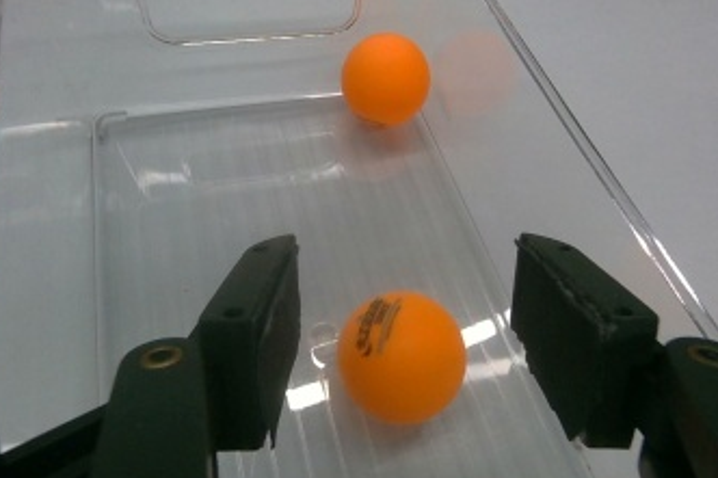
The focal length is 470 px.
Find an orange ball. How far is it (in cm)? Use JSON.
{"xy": [401, 355], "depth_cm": 13.7}
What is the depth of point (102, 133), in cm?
20.8
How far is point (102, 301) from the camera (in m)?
0.171
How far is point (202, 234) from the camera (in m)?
0.189
